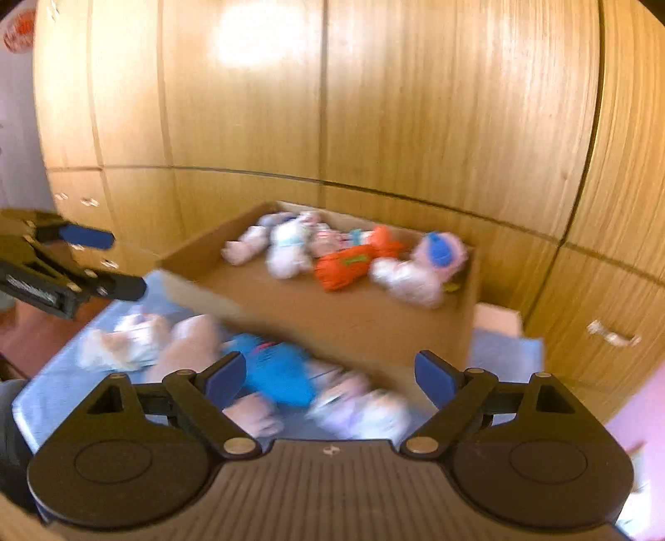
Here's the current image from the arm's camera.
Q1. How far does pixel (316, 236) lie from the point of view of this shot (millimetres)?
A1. 387 millimetres.

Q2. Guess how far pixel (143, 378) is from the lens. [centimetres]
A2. 22.2 centimetres.

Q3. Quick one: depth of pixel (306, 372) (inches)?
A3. 8.3 inches.

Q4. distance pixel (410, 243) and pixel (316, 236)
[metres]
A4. 0.119 metres.

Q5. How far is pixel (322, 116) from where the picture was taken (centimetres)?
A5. 34.5 centimetres.

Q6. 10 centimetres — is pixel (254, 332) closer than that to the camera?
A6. No.

